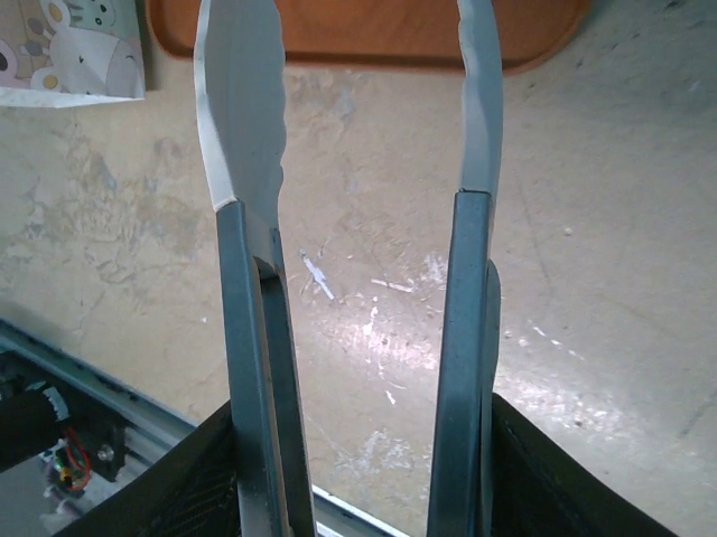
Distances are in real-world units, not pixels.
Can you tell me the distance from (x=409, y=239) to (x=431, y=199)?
0.084ft

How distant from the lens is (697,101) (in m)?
0.178

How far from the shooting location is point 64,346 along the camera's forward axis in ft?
1.409

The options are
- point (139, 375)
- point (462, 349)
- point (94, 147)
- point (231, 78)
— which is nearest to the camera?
point (462, 349)

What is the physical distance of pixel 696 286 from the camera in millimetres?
189

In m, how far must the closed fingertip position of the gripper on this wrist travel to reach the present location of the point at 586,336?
0.160

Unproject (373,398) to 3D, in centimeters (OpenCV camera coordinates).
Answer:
(0.9, 8.3, 27.4)

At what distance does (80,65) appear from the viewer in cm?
26.6

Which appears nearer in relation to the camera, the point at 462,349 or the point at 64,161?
the point at 462,349

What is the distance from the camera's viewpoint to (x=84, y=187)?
37.2 centimetres

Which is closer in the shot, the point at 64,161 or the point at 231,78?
the point at 231,78

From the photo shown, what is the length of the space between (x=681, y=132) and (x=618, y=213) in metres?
0.040

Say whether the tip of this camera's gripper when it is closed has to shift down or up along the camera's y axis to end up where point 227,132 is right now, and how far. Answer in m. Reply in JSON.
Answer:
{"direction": "up", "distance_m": 0.062}

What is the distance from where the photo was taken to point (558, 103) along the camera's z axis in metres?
0.201

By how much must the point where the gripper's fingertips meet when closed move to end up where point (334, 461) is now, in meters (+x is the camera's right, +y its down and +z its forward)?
(-0.018, 0.100, 0.201)

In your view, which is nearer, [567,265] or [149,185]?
[567,265]

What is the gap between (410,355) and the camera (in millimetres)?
257

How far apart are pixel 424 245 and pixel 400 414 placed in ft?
0.345

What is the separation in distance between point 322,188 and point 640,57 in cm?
16.9

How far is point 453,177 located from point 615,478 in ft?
0.564

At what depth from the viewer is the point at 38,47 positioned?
0.806 ft

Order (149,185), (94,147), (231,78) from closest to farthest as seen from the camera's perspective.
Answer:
(231,78)
(149,185)
(94,147)

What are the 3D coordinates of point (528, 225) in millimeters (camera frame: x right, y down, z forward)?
(84, -20, 216)

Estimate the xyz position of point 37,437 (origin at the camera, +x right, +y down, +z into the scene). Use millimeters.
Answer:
(-301, 162, 407)

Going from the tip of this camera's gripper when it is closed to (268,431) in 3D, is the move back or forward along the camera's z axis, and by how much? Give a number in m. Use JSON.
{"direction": "back", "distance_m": 0.019}

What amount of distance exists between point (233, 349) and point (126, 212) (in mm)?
323

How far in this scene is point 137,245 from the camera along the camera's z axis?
0.354 meters
